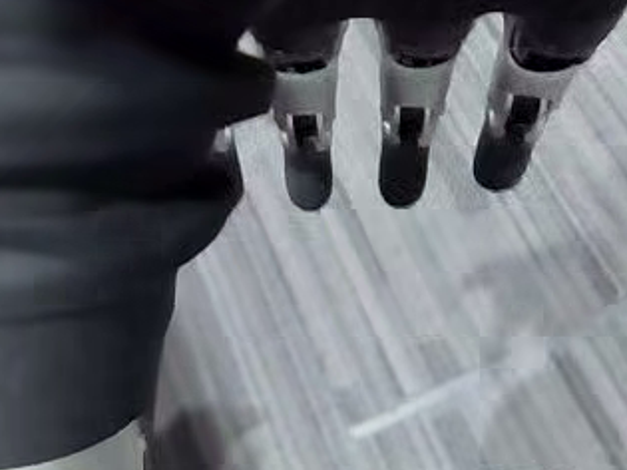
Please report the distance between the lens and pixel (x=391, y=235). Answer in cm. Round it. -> 65
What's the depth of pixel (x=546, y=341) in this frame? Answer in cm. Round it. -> 57
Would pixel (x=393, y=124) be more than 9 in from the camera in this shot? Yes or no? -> No
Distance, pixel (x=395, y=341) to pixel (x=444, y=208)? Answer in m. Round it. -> 0.16
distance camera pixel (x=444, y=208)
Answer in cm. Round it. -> 65
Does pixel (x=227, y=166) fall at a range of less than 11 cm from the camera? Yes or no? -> Yes
